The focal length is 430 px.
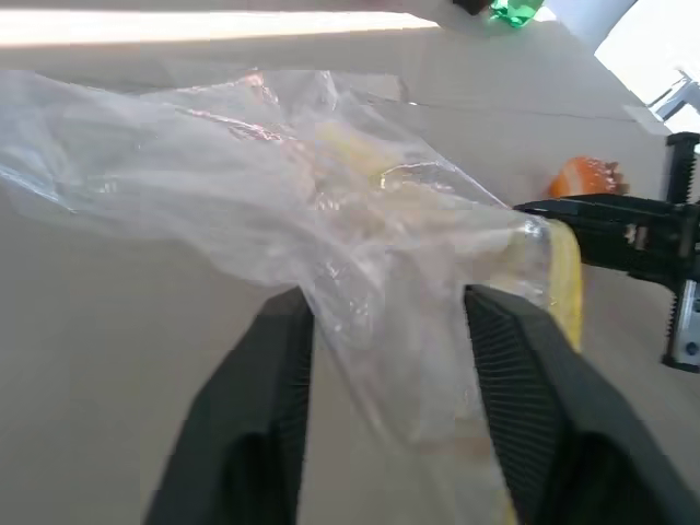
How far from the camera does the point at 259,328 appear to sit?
7.9cm

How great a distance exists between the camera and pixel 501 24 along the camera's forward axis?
1.829 feet

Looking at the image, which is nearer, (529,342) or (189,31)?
(529,342)

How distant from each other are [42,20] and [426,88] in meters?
0.251

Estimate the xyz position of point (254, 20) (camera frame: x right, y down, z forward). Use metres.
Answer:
(-0.065, -0.167, 0.293)

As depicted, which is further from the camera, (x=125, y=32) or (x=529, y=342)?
(x=125, y=32)

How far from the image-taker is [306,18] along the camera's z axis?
1.081ft

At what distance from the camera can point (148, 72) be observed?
21.6 centimetres

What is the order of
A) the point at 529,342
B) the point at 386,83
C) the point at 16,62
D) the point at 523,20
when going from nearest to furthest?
the point at 529,342 < the point at 16,62 < the point at 386,83 < the point at 523,20

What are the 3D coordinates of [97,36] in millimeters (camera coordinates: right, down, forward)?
(-127, -116, 218)

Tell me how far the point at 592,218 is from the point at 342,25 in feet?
0.803

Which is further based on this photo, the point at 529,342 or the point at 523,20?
the point at 523,20

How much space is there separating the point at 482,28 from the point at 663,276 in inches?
15.90

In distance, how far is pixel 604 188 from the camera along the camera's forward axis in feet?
0.918

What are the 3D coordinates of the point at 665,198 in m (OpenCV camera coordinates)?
(0.177, -0.038, 0.241)

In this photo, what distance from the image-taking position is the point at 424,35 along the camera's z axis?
41.6 cm

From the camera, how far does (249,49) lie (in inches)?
10.54

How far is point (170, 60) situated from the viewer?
0.229 m

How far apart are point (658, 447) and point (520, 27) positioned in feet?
2.154

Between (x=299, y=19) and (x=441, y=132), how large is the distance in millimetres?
138

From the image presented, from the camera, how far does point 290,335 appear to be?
0.077 m

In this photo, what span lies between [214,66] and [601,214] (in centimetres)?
22.6

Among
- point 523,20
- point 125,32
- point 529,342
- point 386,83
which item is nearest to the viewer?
point 529,342
